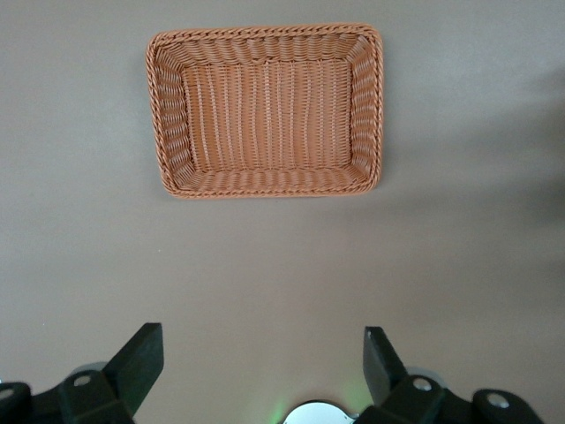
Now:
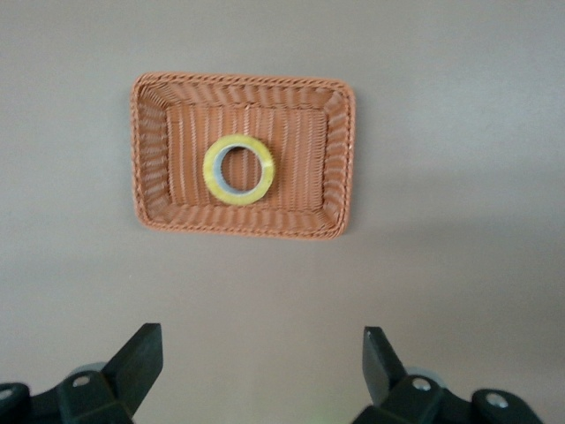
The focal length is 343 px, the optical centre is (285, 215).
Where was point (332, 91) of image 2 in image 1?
[357, 36]
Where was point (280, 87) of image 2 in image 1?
[302, 37]
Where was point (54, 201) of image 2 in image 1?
[76, 179]
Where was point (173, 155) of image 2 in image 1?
[193, 121]
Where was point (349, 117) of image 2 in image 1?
[376, 63]
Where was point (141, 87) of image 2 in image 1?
[156, 48]
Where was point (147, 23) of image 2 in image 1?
out of view
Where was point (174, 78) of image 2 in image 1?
[189, 35]
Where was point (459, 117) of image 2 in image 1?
[490, 55]
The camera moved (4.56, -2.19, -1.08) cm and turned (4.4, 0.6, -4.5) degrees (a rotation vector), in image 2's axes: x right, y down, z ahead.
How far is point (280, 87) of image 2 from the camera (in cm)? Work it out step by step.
Match in image 1: (302, 37)
Lens distortion: small
With the camera's turn undone = (302, 37) rotated by (-4.4, -0.6, 4.5) degrees = (310, 71)
Parallax in x = 310 - 280 = 30 px
Pixels from centre = 310 - 285 = 25 px
Depth = (focal length * move right - pixels from centre * move ahead) / parallax = (343 * 4.56 - 25 * (-1.08)) / 30 = (1564.08 - (-27)) / 30 = 1591.08 / 30 = 53.0 cm
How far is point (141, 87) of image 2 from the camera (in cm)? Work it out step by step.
Match in image 1: (156, 48)
Lens distortion: small
With the camera's turn undone = (156, 48) rotated by (-4.4, -0.6, 4.5) degrees = (169, 70)
Parallax in x = 169 - 141 = 28 px
Pixels from centre = 169 - 285 = -116 px
Depth = (focal length * move right - pixels from centre * move ahead) / parallax = (343 * 4.56 - (-116) * (-1.08)) / 28 = (1564.08 - 125.28) / 28 = 1438.8 / 28 = 51.4 cm
